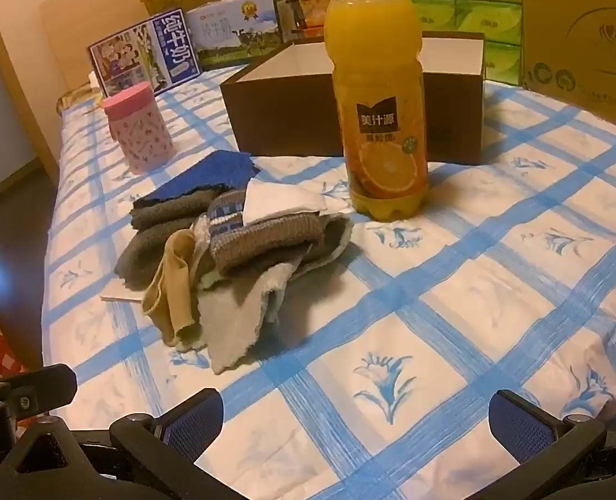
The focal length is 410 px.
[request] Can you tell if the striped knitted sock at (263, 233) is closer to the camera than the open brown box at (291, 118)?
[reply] yes
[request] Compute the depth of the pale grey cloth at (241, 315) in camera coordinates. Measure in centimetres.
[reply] 33.1 cm
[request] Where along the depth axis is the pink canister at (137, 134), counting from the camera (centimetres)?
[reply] 60.9 cm
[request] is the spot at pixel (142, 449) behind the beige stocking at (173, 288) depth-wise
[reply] no
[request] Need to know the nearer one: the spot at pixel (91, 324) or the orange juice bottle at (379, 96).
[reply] the orange juice bottle at (379, 96)
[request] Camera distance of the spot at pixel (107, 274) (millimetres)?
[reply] 453 mm
